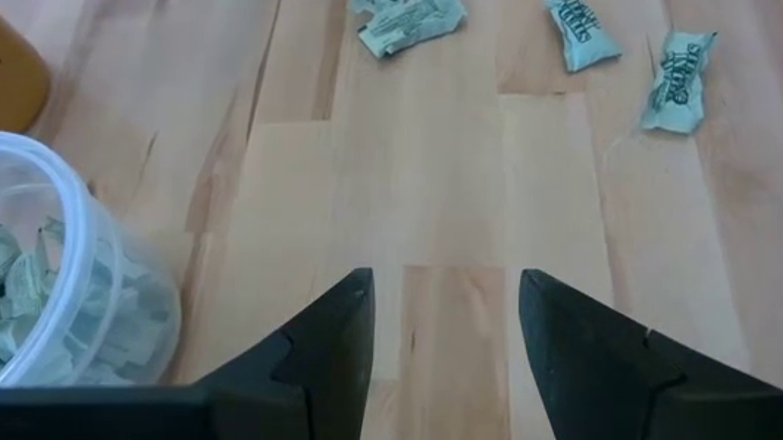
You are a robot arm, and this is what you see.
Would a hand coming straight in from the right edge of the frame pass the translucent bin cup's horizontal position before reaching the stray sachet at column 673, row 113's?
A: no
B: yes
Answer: A
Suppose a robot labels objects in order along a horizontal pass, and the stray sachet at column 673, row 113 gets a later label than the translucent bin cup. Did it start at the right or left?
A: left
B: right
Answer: A
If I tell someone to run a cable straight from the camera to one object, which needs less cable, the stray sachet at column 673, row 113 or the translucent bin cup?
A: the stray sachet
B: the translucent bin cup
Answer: B
